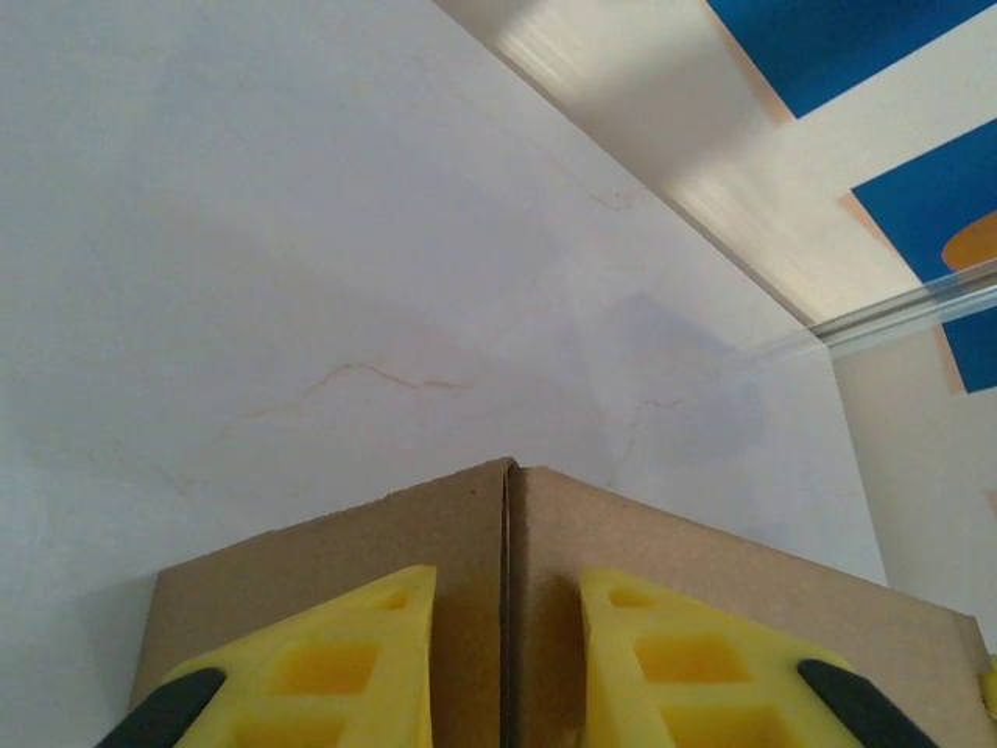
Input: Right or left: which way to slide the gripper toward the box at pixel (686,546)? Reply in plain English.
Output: From the hand's current position, the box at pixel (686,546) is to the right.
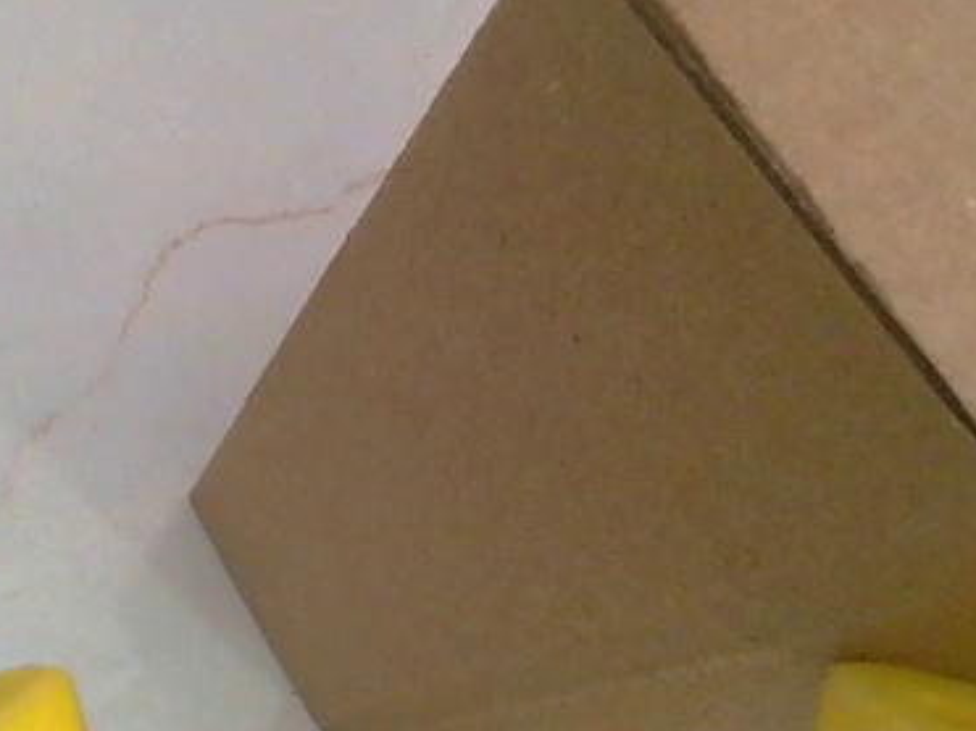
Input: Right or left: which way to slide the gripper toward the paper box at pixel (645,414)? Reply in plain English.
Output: From the hand's current position, the paper box at pixel (645,414) is to the right.
